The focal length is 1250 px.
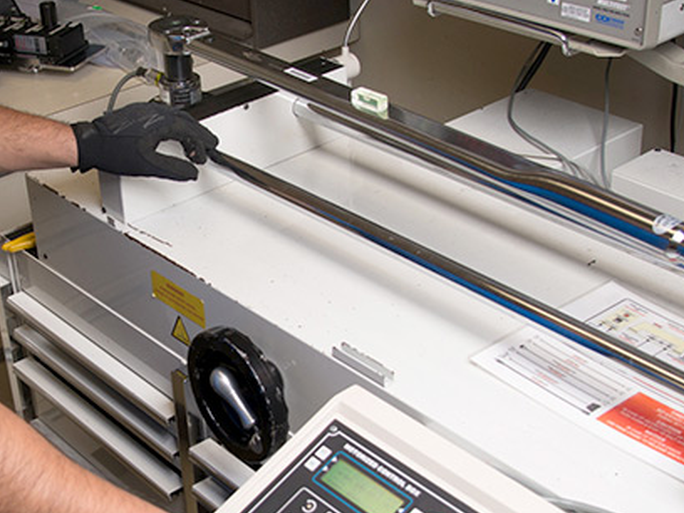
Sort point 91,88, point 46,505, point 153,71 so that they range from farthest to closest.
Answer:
point 91,88 > point 153,71 > point 46,505

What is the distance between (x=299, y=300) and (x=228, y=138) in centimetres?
37

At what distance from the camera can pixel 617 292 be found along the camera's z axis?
1408 millimetres

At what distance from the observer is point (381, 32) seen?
2.59m

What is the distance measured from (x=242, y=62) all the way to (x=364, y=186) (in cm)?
23

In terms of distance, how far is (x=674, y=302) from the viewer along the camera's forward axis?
54.6 inches

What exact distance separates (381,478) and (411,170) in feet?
2.18

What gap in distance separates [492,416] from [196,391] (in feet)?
1.08

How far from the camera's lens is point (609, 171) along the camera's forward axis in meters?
1.66

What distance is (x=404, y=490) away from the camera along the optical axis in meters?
1.10

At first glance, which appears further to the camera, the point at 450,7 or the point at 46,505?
the point at 450,7

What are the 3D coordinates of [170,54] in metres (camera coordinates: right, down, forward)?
(-0.24, -0.28, 1.70)

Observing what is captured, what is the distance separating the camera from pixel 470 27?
239cm

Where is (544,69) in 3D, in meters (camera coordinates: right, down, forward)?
(0.36, -0.34, 2.33)

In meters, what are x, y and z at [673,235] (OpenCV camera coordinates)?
(0.32, -0.02, 1.25)

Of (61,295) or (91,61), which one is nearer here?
(61,295)

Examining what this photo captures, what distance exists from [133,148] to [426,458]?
2.03ft

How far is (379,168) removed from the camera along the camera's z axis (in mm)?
1702

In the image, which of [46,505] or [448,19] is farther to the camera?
[448,19]

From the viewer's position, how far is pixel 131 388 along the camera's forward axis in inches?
62.9

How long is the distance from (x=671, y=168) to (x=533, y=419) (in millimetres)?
568

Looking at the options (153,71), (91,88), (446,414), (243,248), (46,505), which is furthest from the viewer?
(91,88)

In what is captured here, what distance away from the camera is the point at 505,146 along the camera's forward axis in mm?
1746
